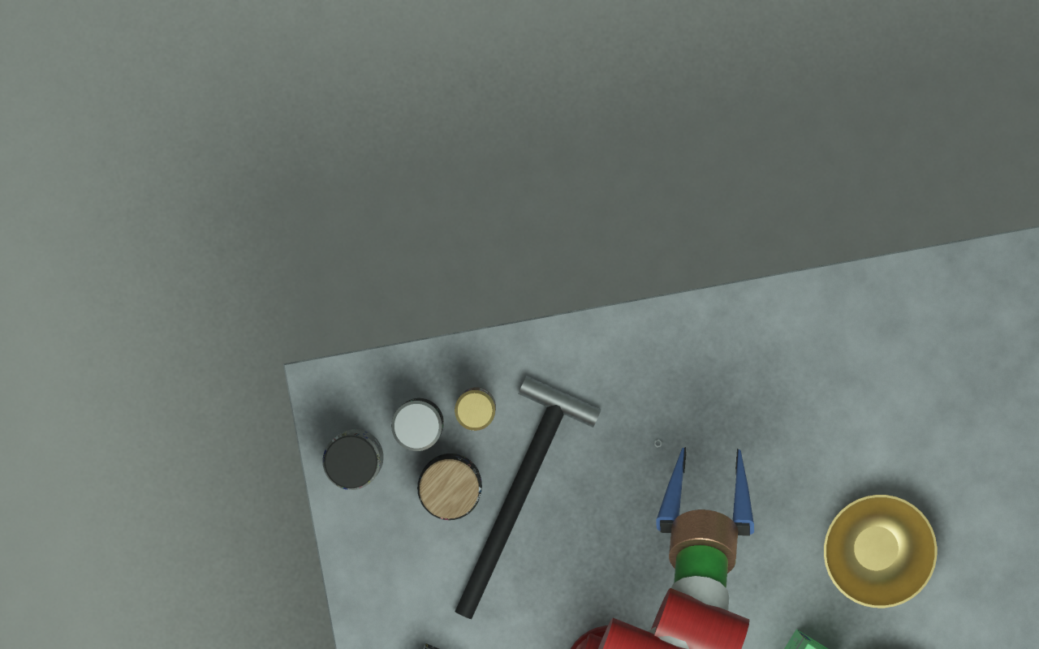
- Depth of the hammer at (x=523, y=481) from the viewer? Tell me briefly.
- The distance from the camera to the hammer at (x=523, y=481) is 4.70 meters.
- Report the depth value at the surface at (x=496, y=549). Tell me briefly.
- From where the picture was taken, the surface at (x=496, y=549) is about 4.70 meters away.
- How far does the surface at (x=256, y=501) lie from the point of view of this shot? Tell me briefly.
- From where the picture was taken, the surface at (x=256, y=501) is about 5.64 meters away.
